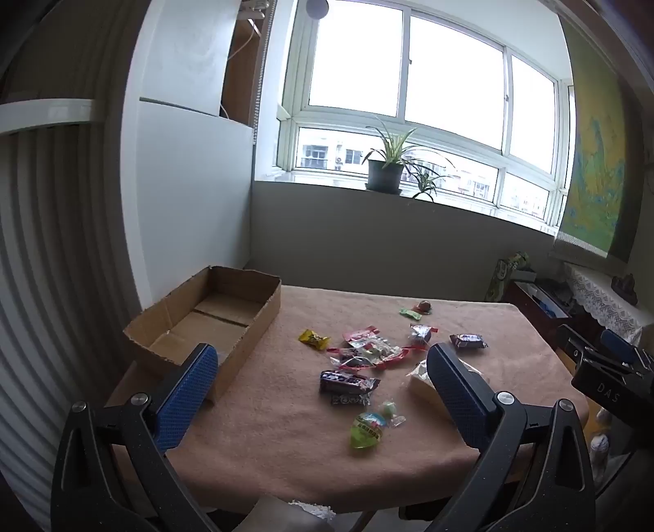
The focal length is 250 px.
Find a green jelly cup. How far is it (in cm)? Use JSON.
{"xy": [366, 428], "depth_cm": 24.2}
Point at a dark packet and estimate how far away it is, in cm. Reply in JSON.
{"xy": [468, 340], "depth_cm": 39.7}
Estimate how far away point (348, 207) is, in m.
0.887
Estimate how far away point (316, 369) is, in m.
0.343
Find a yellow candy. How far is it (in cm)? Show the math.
Location: (313, 338)
Edge pixels: (300, 334), (328, 346)
Apparent span = sqrt((328 - 300)**2 + (346 - 334)**2) = 30 px
Actual span ~ 5.0 cm
Depth = focal length * actual span / apparent span = 250 * 5.0 / 30 = 41.7 cm
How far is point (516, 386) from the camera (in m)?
0.302
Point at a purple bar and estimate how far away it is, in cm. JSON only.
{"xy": [348, 380], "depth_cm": 29.9}
